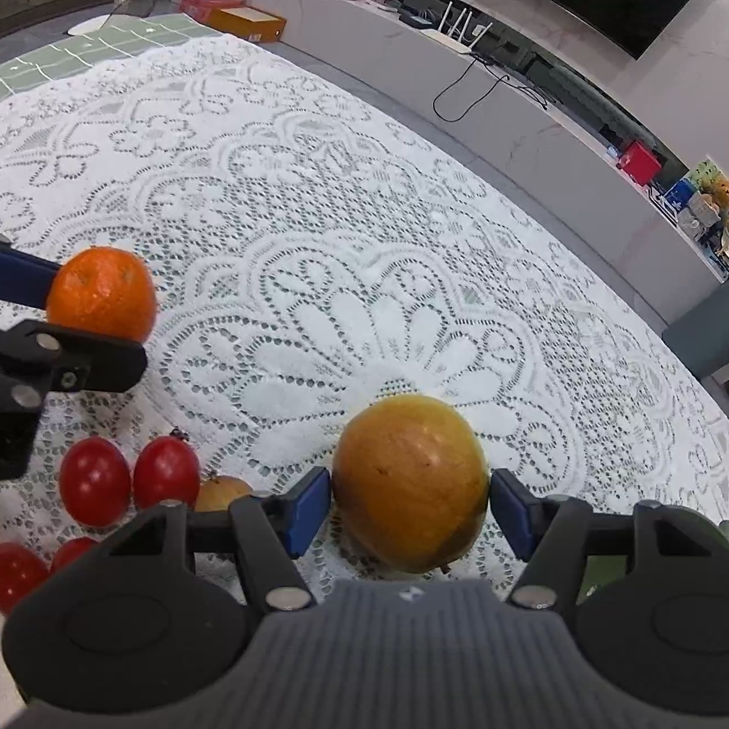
Question: Any idea how wide the yellow-red apple located at column 411, row 481 is in centimetres?
Answer: 5.2

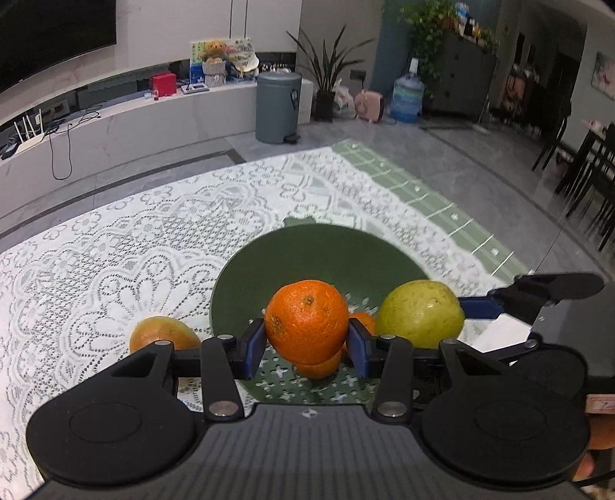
Question: Any idea how wide the round orange mandarin located at column 306, row 320 is in centimetres?
Answer: 4.1

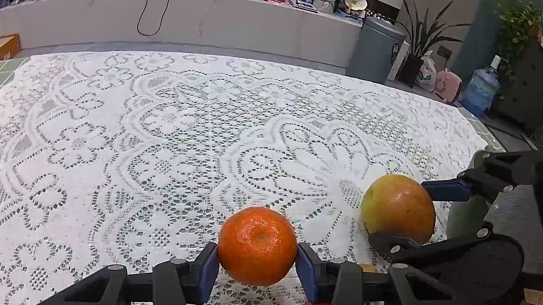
Question: Any idea how wide the orange tangerine located at column 257, row 245 is in centimetres?
Answer: 3.9

